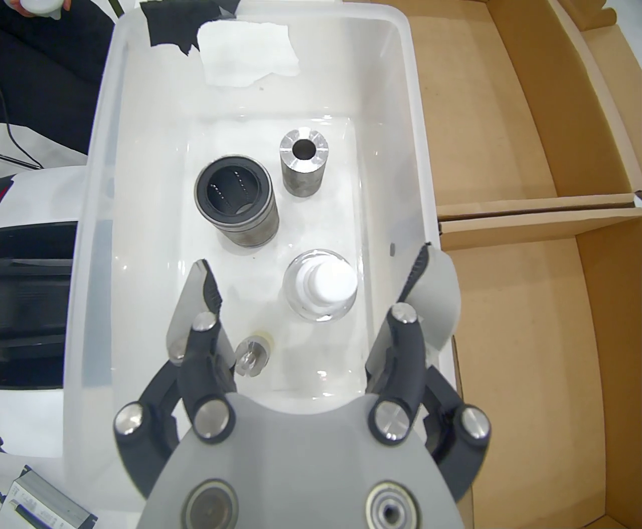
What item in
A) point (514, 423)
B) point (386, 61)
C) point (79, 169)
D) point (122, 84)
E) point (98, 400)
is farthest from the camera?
point (79, 169)

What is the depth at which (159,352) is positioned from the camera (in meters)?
0.185

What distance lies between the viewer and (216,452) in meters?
0.051

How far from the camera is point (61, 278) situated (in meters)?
0.475

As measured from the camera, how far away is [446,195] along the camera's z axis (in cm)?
23.7

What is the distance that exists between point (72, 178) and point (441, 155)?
65.4 centimetres

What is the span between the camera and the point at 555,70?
0.225 m

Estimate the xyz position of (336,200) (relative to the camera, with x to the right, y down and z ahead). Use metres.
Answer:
(0.021, -0.051, 0.233)

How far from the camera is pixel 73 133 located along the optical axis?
45.3 cm

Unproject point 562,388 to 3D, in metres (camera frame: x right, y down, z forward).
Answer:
(0.244, 0.134, 0.211)

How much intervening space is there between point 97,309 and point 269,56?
0.209 meters

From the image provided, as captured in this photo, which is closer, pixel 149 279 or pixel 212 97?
pixel 149 279

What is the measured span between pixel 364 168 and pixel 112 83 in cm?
19.9

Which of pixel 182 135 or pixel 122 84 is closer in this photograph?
pixel 122 84

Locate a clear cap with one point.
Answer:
(321, 292)

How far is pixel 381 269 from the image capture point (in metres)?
0.200

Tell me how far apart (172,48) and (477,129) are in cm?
29.6

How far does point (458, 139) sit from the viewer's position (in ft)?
0.813
